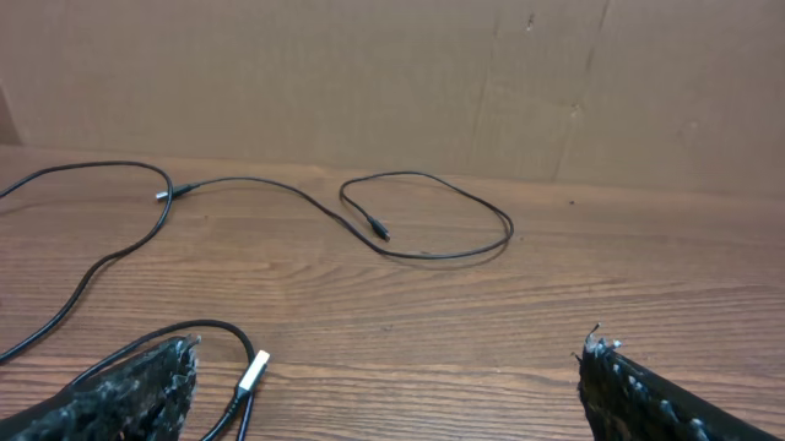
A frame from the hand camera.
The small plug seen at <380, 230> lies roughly 0.36 meters from the fingertips.
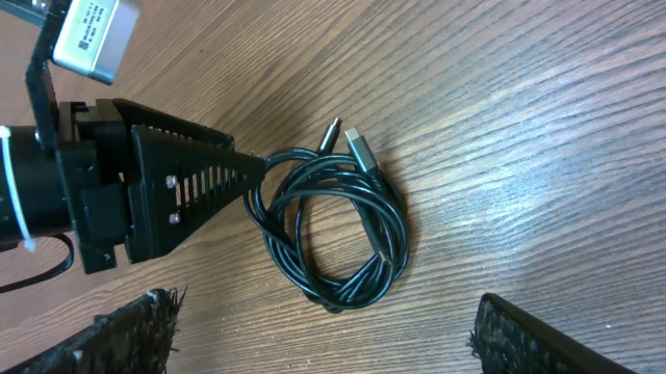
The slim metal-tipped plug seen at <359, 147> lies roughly 0.14 meters from the fingertips.
